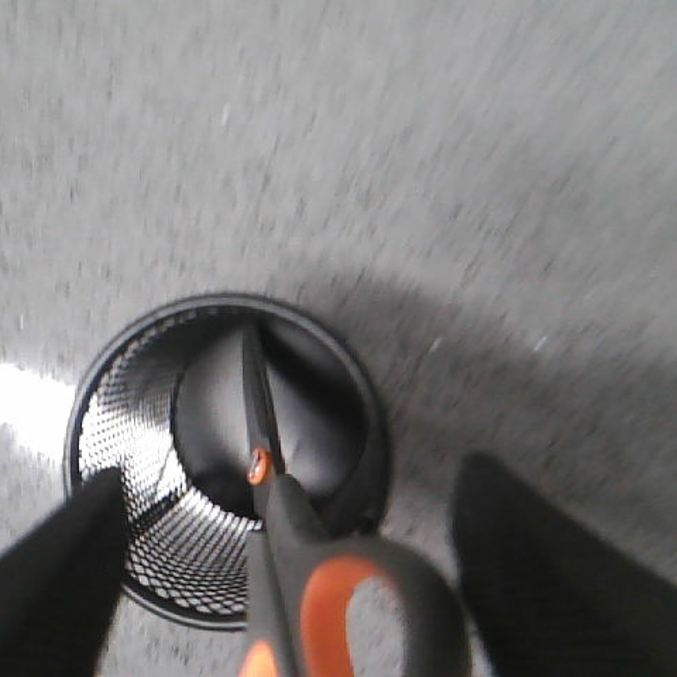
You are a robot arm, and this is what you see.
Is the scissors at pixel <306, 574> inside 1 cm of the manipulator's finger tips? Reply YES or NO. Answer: NO.
